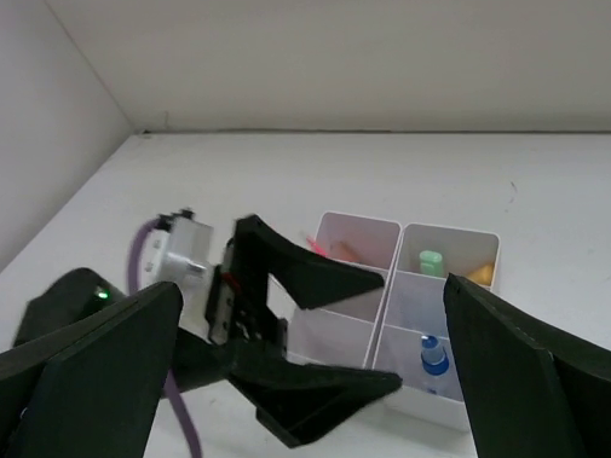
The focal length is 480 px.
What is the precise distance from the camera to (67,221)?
36.60 inches

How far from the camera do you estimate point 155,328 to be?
0.427 feet

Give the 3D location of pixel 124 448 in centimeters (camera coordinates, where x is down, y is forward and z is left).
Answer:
(5.0, 11.1, 4.2)

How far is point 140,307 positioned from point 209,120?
951 mm

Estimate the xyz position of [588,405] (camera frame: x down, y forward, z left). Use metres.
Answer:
(0.025, 0.065, -0.040)

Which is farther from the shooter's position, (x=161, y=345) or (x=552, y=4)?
(x=552, y=4)

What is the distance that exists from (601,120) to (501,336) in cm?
73.2

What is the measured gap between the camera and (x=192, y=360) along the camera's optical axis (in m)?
0.336

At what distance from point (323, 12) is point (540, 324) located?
0.729 metres

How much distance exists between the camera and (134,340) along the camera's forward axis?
117 mm

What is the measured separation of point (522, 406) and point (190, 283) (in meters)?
0.220

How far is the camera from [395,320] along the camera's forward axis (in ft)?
1.587

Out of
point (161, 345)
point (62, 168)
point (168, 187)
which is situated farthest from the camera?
point (62, 168)

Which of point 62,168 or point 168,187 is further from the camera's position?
point 62,168

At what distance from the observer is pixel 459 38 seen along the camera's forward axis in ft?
2.228

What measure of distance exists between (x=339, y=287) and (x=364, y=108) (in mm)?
524

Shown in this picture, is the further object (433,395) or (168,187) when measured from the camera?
(168,187)

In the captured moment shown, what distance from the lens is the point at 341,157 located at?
0.822 meters

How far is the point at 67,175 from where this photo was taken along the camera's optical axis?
1015 mm

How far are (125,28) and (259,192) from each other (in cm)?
43.2

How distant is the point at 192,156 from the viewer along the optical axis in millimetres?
965

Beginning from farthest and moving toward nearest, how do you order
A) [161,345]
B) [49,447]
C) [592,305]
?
[592,305] > [161,345] > [49,447]

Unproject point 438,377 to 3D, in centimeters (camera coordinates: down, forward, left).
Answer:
(13.0, 41.3, -11.7)
